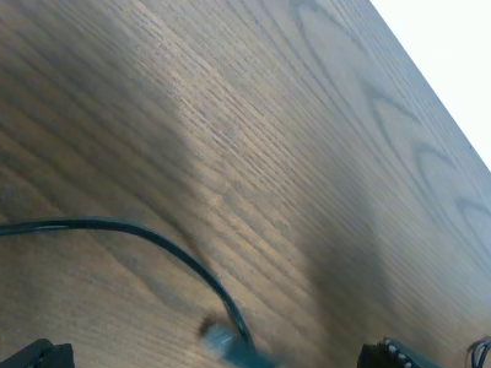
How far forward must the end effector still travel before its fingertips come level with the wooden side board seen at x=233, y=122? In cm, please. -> 18.0cm
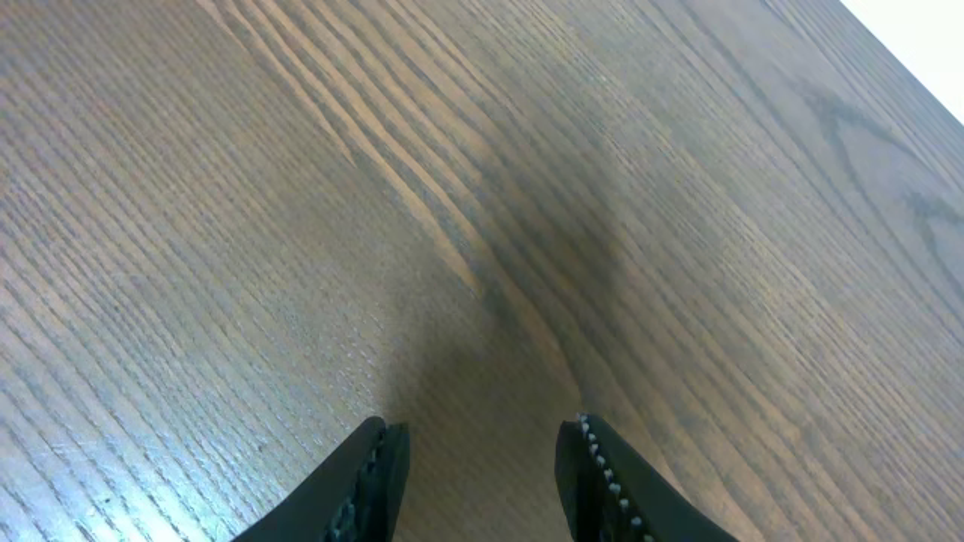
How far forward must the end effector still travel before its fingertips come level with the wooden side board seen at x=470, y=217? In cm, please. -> 13.2cm
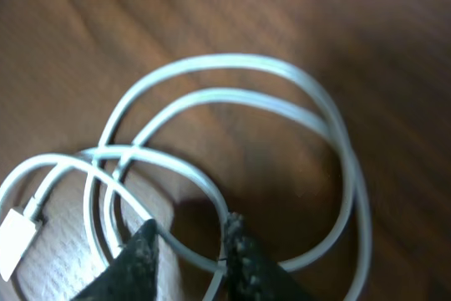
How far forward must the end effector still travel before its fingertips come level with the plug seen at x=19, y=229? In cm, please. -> 1.9cm
